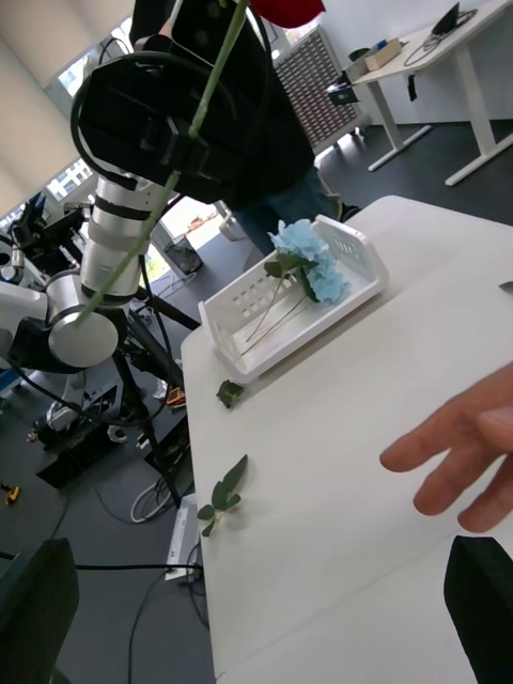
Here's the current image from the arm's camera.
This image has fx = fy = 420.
Q1. What depth would a depth sensor at the camera report for pixel [133, 337]?
A1. 127 cm

Q2. How far off is pixel [99, 610] from whoever took this picture?
A2. 168 cm

Q3. Along the viewing direction, how far away is pixel [436, 52]?
A3. 213 cm

Q4. Tell me the distance between the camera and pixel [226, 616].
A4. 52 cm

Q5. Is distance camera to pixel [155, 419] smaller than 300 cm? Answer yes or no.
A5. Yes

